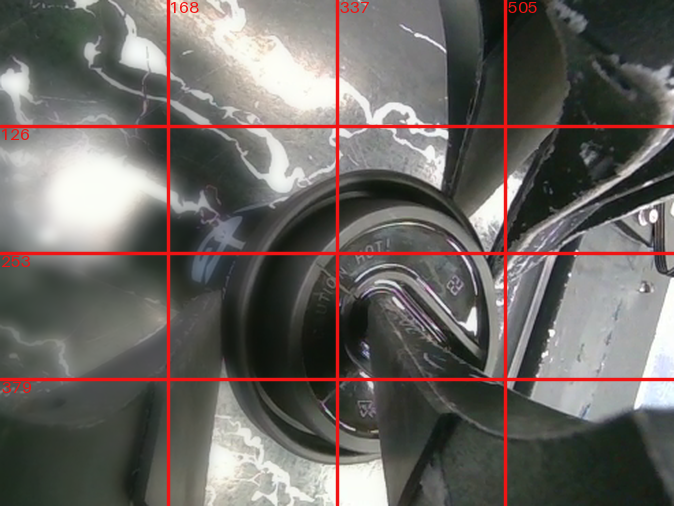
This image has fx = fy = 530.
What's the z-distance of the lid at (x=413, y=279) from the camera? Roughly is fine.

Roughly 15cm.

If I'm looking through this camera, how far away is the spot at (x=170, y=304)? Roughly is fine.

Roughly 22cm.

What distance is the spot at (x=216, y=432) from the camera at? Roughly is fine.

Roughly 24cm.

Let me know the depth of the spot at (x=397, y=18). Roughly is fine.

Roughly 28cm.

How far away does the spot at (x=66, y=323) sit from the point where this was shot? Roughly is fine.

Roughly 20cm.

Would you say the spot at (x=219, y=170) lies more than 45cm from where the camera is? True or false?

False.

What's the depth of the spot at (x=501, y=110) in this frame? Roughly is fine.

Roughly 14cm.

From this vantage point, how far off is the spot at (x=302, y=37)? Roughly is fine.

Roughly 25cm.

